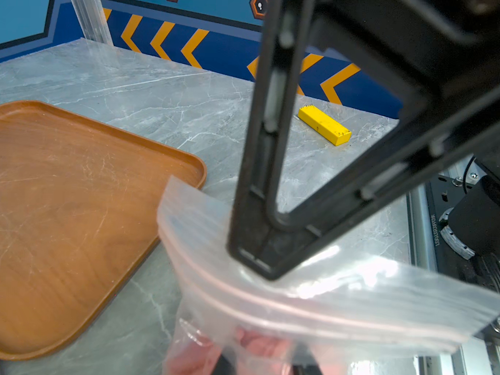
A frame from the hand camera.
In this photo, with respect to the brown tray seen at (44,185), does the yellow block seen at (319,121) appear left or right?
Right
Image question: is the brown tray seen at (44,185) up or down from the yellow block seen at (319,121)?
Down
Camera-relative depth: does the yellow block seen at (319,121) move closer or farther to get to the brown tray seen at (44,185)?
Closer
